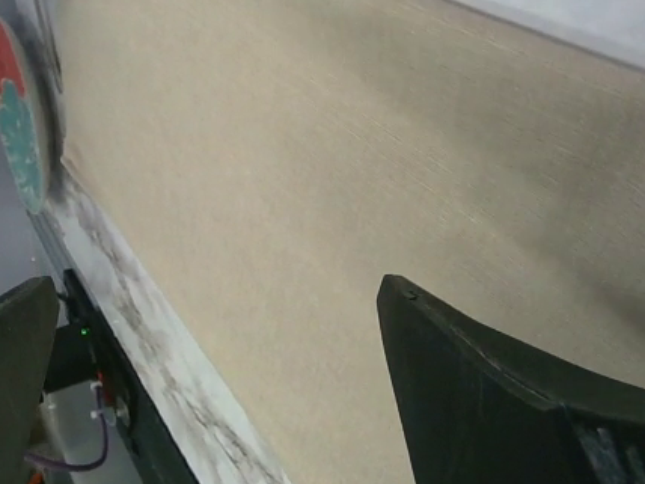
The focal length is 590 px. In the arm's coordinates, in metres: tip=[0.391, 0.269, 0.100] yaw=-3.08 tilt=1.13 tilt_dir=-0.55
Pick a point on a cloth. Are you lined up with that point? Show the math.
Cloth: pixel (300, 128)
Where the gripper would land if lowered vertically: (434, 231)
Error right in the picture ≈ -0.070 m
Error up in the picture ≈ 0.022 m
Picture right, in the arm's axes = (cos(yaw), sin(yaw)) = (cos(-3.08), sin(-3.08)) = (-0.998, -0.062)
Picture up, in the arm's axes = (-sin(yaw), cos(yaw)) = (0.062, -0.998)
Move = error right · picture right + error up · picture up = -0.070 · (-0.998, -0.062) + 0.022 · (0.062, -0.998) = (0.071, -0.018) m
Goal = tip + move = (0.391, 0.269) + (0.071, -0.018) = (0.462, 0.251) m
Length of the move = √(0.071² + (-0.018)²) = 0.073 m
Lined up (within 0.02 m)? 0.073 ≥ 0.02, so no
